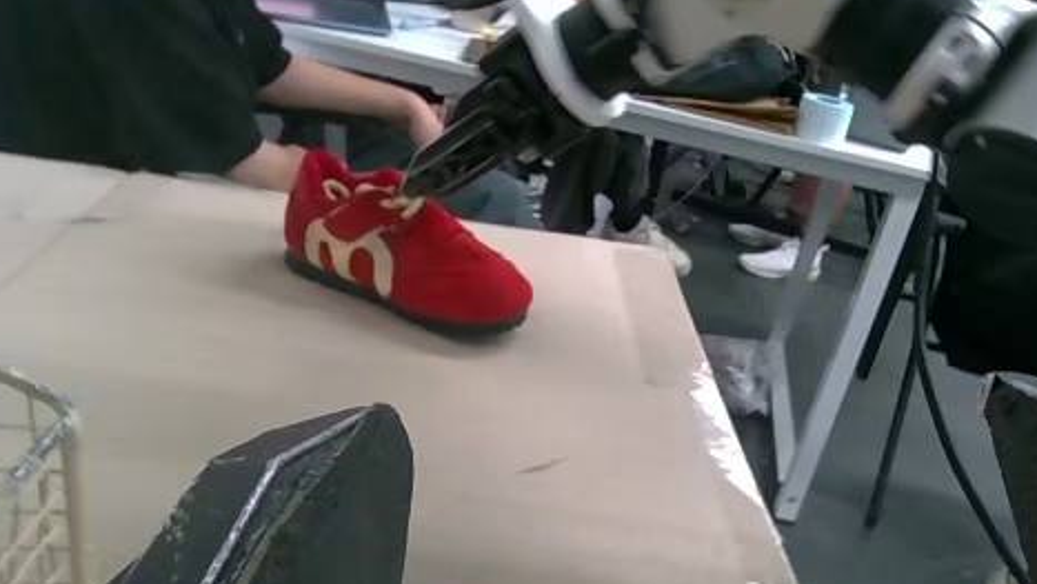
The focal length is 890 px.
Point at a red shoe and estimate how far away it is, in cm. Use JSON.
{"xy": [394, 249], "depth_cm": 48.2}
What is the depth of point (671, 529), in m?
0.38
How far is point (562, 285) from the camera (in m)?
0.58
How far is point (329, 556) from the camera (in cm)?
7.3
